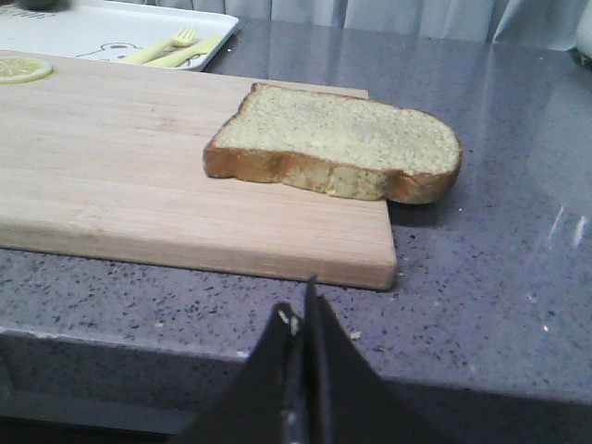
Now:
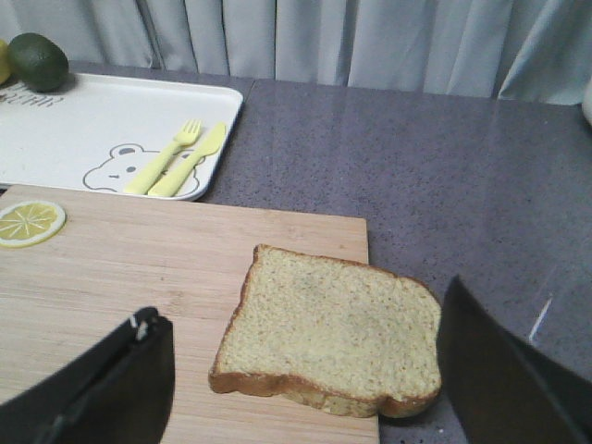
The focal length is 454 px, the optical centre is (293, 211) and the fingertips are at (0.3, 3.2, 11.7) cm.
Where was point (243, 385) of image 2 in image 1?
[241, 164]
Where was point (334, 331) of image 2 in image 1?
[338, 132]
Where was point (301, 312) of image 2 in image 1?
[302, 120]
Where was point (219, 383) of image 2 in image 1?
[215, 160]
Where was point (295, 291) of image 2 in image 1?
[296, 110]
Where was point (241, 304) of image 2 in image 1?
[239, 113]
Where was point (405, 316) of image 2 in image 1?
[413, 129]
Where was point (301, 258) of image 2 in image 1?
[301, 93]
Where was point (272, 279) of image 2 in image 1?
[271, 102]
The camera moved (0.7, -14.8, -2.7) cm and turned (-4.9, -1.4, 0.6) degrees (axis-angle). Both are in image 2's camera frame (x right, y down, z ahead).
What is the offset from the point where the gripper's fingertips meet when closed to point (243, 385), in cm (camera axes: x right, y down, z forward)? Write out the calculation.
Match in image 1: (241, 164)
Lens distortion: small
With the camera's turn undone = (241, 164) rotated by (4.9, 1.4, -0.6) degrees = (251, 125)
Parallax in y = 125 - 385 = -260 px
Pixels from centre = 125 - 211 = -86 px
Depth = (focal length * move down - pixels from centre * move ahead) / parallax = (454 * (-14.8) - (-86) * (-2.7)) / (-260) = (-6719.2 - 232.2) / (-260) = -6951.4 / (-260) = 26.7 cm
Right of the camera = (x - centre x) * depth / focal length = (243 - 293) * 26.7 / 454 = -2.9 cm
Down from the camera = (y - centre y) * depth / focal length = (385 - 211) * 26.7 / 454 = 10.2 cm
Offset = (right, down, depth) - fingertips = (-2.9, 10.2, 26.7) - (0.3, 3.2, 11.7) = (-3.2, 7.0, 15.0) cm
Between the fingers? no
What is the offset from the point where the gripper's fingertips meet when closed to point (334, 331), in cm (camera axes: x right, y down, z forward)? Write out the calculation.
Match in image 1: (338, 132)
Lens distortion: small
With the camera's turn undone = (338, 132) rotated by (4.9, 1.4, -0.6) degrees = (349, 90)
Parallax in y = 90 - 331 = -241 px
Pixels from centre = 90 - 211 = -121 px
Depth = (focal length * move down - pixels from centre * move ahead) / parallax = (454 * (-14.8) - (-121) * (-2.7)) / (-241) = (-6719.2 - 326.7) / (-241) = -7045.9 / (-241) = 29.2 cm
Right of the camera = (x - centre x) * depth / focal length = (334 - 293) * 29.2 / 454 = 2.6 cm
Down from the camera = (y - centre y) * depth / focal length = (331 - 211) * 29.2 / 454 = 7.7 cm
Offset = (right, down, depth) - fingertips = (2.6, 7.7, 29.2) - (0.3, 3.2, 11.7) = (2.3, 4.5, 17.5) cm
Between the fingers? no
